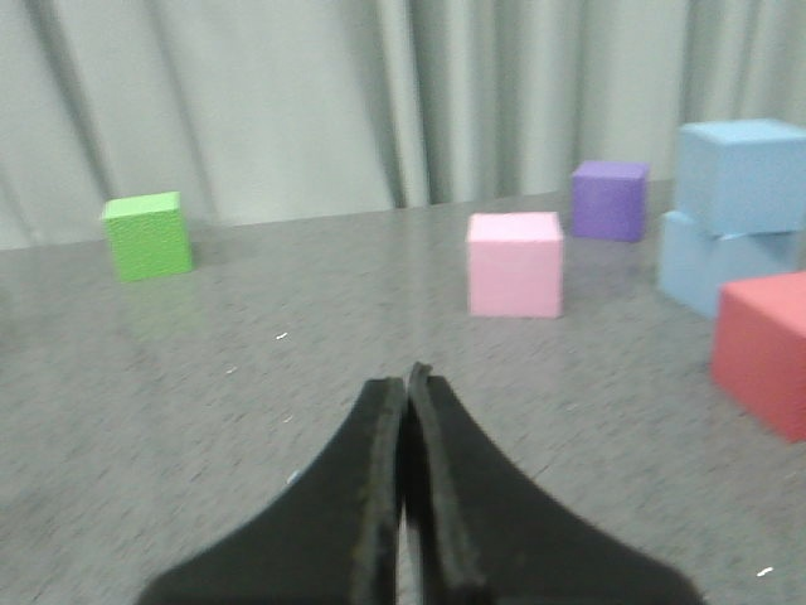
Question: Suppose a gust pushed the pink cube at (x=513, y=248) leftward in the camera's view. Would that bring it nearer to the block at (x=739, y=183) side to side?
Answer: No

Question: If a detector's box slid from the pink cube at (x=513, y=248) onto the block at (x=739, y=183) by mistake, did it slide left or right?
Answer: Right

